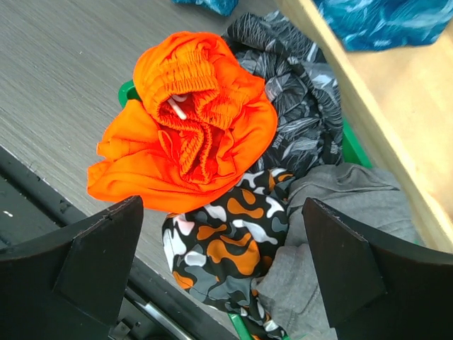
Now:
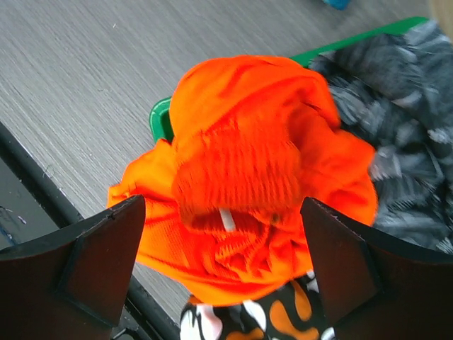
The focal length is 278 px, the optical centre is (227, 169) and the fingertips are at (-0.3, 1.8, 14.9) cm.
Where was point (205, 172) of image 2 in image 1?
[163, 81]
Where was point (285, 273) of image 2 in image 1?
[231, 173]
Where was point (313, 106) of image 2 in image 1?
[219, 54]
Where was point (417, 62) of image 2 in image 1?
[272, 29]
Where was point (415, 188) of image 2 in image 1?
[294, 98]
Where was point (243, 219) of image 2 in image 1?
[190, 115]
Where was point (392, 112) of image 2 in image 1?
[269, 59]
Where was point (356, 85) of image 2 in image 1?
[248, 52]
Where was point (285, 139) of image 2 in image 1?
[205, 60]
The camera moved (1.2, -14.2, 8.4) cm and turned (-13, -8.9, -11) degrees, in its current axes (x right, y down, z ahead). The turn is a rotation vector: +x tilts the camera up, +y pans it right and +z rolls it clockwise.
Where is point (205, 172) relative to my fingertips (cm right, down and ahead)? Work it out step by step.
In image 1: (163, 81)
Lens distortion: small
With the camera's turn undone = (163, 81) rotated by (13, 8.9, 11) degrees = (228, 0)
Disparity in y = 0 - 172 = -172 px
Pixels from centre = 0 - 169 = -169 px
Depth = (focal length · move down - pixels from centre · move ahead) / disparity = (278 · (-14.2) - (-169) · 8.4) / (-172) = (-3947.6 - (-1419.6)) / (-172) = -2528 / (-172) = 14.7 cm
Right of the camera = (x - centre x) · depth / focal length = (205 - 227) · 14.7 / 278 = -1.2 cm
Down from the camera = (y - centre y) · depth / focal length = (172 - 169) · 14.7 / 278 = 0.2 cm
Offset = (right, down, depth) - fingertips = (-1.2, 0.2, 14.7) - (-0.3, 1.8, 14.9) = (-0.9, -1.6, -0.2) cm
Would closing now pinch that exact spot? maybe
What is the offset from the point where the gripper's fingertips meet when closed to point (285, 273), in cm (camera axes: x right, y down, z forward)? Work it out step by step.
In image 1: (231, 173)
Lens distortion: small
With the camera's turn undone = (231, 173) rotated by (13, 8.9, 11) degrees = (280, 114)
Disparity in y = 114 - 273 = -159 px
Pixels from centre = 114 - 169 = -55 px
Depth = (focal length · move down - pixels from centre · move ahead) / disparity = (278 · (-14.2) - (-55) · 8.4) / (-159) = (-3947.6 - (-462)) / (-159) = -3485.6 / (-159) = 21.9 cm
Right of the camera = (x - centre x) · depth / focal length = (285 - 227) · 21.9 / 278 = 4.6 cm
Down from the camera = (y - centre y) · depth / focal length = (273 - 169) · 21.9 / 278 = 8.2 cm
Offset = (right, down, depth) - fingertips = (4.6, 8.2, 21.9) - (-0.3, 1.8, 14.9) = (4.9, 6.4, 7.0) cm
Would closing now pinch that exact spot? no
